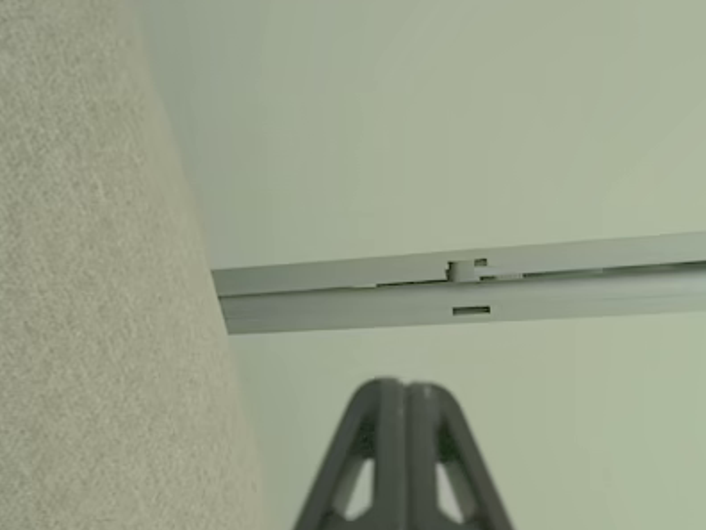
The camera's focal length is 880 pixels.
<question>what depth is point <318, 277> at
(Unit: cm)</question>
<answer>about 77.7 cm</answer>
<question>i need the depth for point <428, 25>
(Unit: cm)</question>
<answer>about 65.8 cm</answer>
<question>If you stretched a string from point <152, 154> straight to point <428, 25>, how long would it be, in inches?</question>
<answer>about 13.7 in</answer>
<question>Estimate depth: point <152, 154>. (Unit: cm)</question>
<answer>about 36.8 cm</answer>
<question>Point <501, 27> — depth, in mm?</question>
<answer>about 653 mm</answer>
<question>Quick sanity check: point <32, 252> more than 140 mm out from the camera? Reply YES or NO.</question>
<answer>YES</answer>
